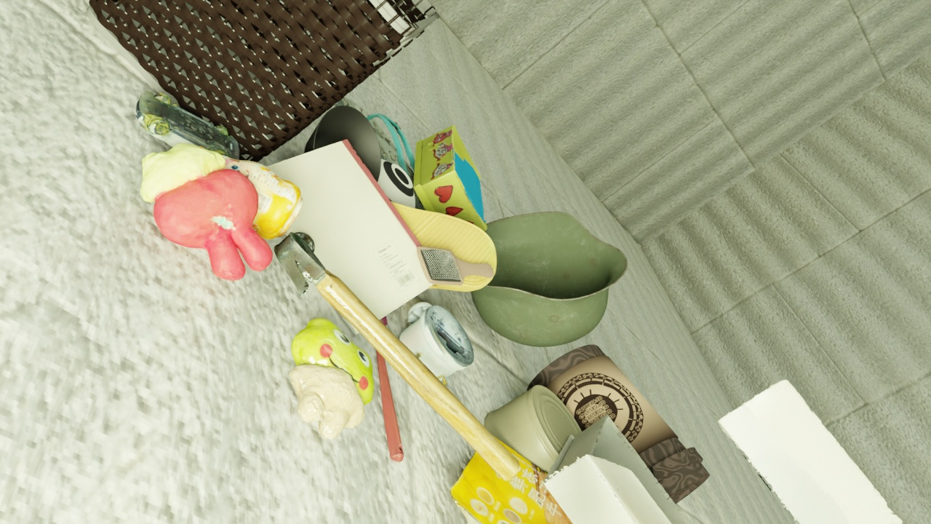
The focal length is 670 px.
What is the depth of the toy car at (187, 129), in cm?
65.0
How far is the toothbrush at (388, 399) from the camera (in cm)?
69.2
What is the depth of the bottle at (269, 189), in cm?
64.2
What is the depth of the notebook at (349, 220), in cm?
76.1
